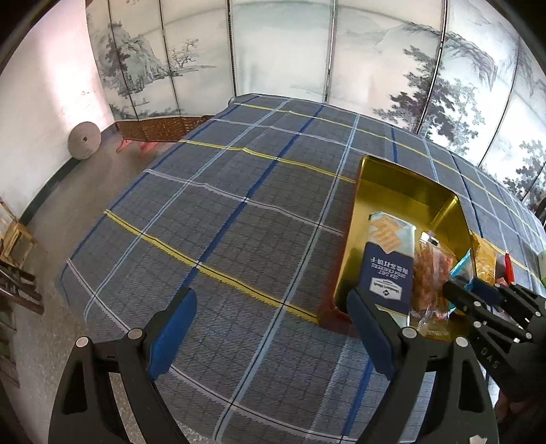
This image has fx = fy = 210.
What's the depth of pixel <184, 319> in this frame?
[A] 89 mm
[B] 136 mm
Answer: [A]
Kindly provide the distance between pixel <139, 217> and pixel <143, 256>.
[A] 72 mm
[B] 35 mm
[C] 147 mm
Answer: [A]
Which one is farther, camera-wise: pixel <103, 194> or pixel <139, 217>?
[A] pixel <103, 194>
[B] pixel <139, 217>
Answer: [A]
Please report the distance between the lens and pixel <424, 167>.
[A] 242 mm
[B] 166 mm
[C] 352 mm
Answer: [C]
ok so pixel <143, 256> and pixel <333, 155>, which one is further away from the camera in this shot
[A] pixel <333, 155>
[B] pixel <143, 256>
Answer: [A]
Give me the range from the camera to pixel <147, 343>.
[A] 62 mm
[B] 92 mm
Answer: [A]
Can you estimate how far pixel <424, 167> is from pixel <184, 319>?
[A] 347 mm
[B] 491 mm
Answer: [B]
